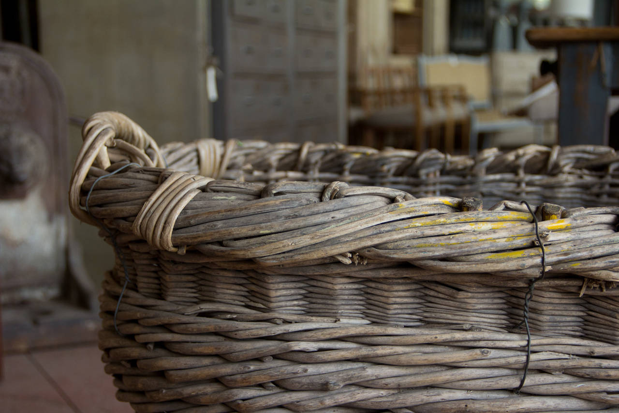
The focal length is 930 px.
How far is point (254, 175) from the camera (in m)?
1.342
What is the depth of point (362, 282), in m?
1.111
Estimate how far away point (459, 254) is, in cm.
108.3
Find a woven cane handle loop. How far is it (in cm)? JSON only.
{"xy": [99, 156], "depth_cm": 117.1}
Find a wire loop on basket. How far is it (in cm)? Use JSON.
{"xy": [530, 296], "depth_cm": 109.3}
